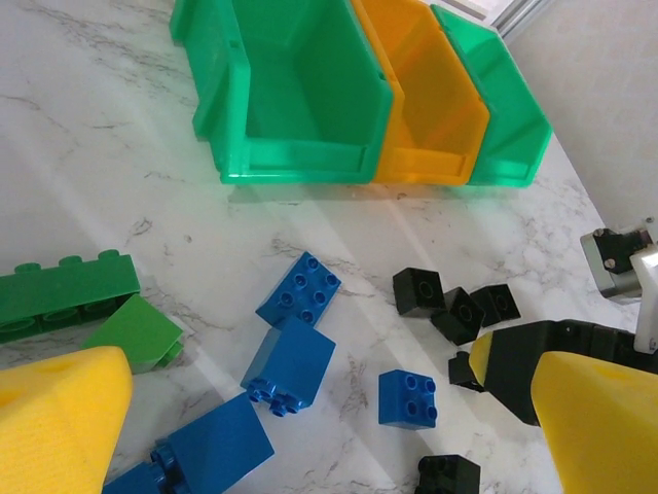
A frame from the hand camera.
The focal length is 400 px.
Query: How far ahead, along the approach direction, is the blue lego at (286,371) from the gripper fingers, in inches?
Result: 3.1 inches
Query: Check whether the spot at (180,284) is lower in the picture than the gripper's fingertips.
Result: no
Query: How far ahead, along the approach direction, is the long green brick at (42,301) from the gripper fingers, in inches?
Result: 2.4 inches
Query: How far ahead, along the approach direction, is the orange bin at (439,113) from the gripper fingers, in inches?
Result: 13.1 inches
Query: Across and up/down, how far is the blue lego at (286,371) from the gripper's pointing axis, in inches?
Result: left by 0.9 inches and down by 3.3 inches
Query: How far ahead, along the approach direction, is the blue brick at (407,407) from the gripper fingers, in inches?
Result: 3.9 inches
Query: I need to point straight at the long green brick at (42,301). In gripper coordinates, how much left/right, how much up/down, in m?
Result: left by 0.119 metres and down by 0.028 metres
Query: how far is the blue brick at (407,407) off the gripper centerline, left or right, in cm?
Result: right by 4.6 centimetres
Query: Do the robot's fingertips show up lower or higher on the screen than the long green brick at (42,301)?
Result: lower
